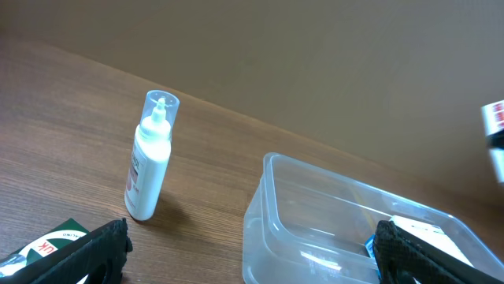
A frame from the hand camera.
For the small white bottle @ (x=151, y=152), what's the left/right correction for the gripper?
Left 93 mm
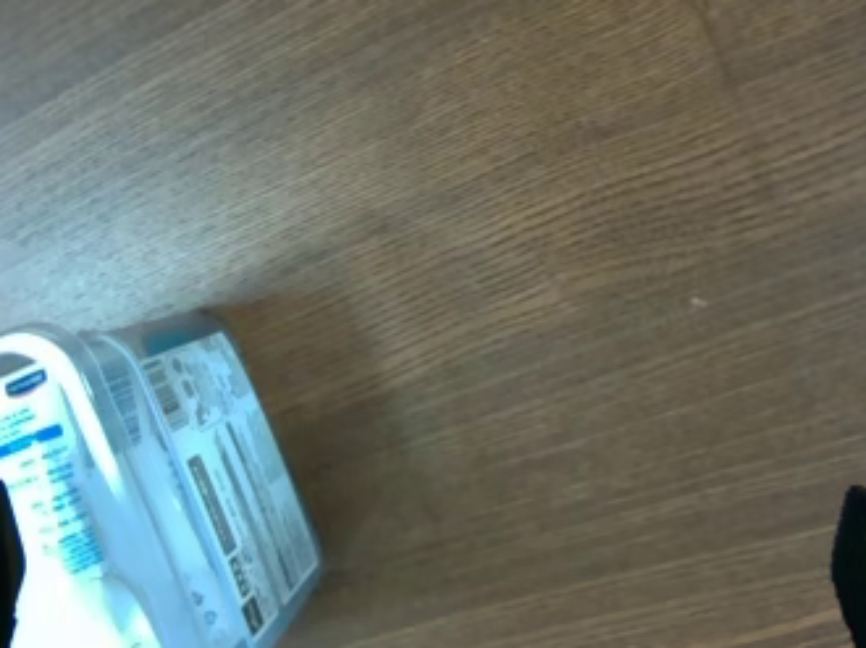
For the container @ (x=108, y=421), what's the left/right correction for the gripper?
Left 95 mm
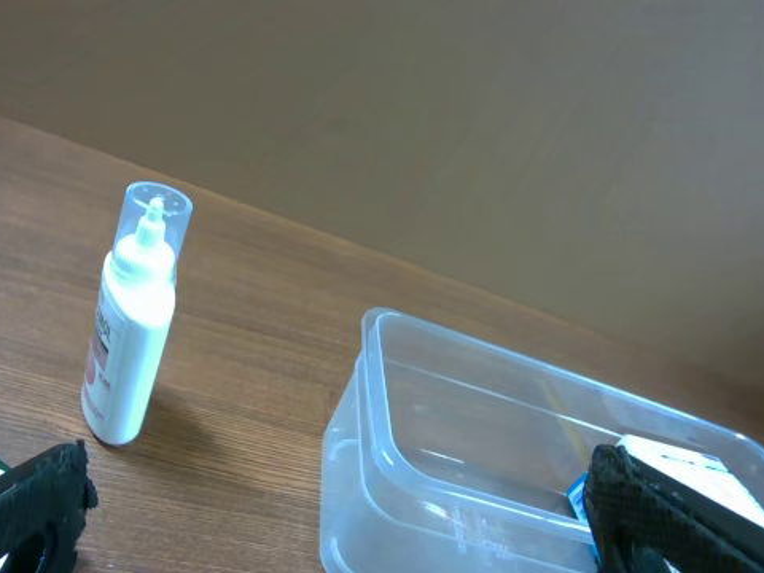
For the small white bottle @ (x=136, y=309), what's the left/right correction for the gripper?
Left 93 mm
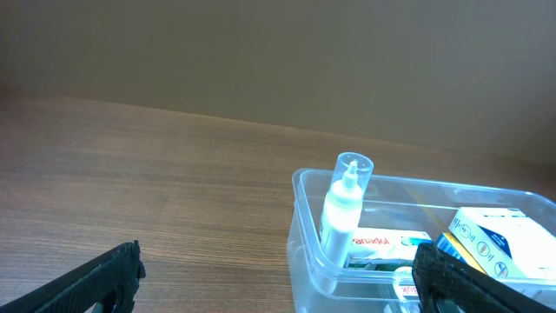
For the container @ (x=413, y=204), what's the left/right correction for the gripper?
Right 164 mm
